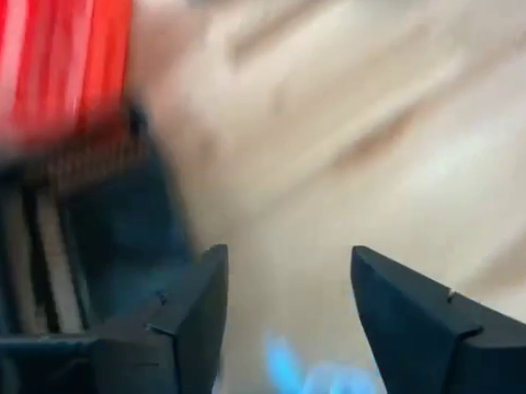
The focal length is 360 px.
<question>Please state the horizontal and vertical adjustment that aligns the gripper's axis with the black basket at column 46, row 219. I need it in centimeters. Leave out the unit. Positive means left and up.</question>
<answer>15.2, -3.8</answer>
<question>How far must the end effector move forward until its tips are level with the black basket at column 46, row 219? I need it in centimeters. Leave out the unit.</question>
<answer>12.2</answer>
